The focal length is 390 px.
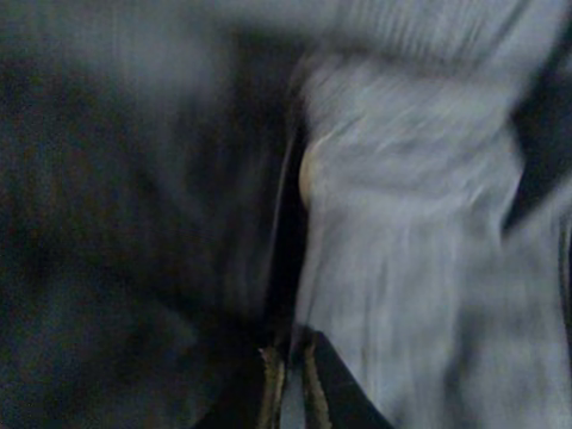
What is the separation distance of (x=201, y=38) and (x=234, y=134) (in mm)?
26

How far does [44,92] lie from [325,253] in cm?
8.0

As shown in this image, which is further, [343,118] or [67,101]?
[343,118]

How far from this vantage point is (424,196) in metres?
0.12

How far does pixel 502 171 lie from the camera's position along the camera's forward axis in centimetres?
13.2

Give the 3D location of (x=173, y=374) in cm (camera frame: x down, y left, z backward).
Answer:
(4.0, 2.8, -9.6)

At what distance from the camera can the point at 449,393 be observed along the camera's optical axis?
117 mm

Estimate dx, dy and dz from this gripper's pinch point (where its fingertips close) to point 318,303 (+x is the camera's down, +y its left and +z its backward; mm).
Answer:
(-9, -8, -12)

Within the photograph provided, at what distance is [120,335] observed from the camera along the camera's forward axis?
0.09m

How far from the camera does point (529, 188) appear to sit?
0.449ft

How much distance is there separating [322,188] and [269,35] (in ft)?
0.15

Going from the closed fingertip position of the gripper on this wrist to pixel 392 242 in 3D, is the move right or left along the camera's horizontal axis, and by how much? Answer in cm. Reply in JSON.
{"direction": "right", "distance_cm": 3.1}

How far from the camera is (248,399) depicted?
2.48 inches

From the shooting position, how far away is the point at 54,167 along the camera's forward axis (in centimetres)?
9.1

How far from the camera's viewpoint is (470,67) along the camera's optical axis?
0.13 m

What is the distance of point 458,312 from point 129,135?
11.1 cm

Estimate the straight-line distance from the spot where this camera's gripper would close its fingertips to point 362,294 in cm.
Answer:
2.9

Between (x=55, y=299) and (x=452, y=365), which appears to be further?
(x=452, y=365)

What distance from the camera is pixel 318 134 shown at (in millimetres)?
111

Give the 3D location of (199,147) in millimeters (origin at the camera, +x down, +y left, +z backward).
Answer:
(-18, 22, -101)

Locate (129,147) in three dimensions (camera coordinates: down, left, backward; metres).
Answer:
(-0.017, 0.039, -0.096)

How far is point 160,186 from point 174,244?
15 millimetres

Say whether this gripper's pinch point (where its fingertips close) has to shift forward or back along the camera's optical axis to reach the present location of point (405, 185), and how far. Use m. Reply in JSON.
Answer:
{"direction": "forward", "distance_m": 0.023}

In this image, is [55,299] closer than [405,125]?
Yes

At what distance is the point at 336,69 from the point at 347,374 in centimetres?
8.4
